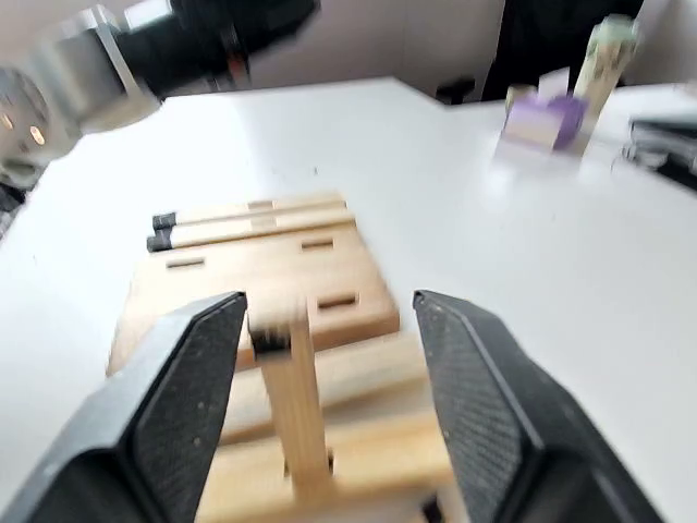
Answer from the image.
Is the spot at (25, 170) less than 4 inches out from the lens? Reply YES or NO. NO
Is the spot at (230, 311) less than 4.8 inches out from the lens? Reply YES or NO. YES
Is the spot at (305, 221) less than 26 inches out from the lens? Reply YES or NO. YES
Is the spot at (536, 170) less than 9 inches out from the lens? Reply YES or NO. NO
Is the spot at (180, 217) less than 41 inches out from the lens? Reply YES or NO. YES
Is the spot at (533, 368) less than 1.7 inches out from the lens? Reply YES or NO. NO
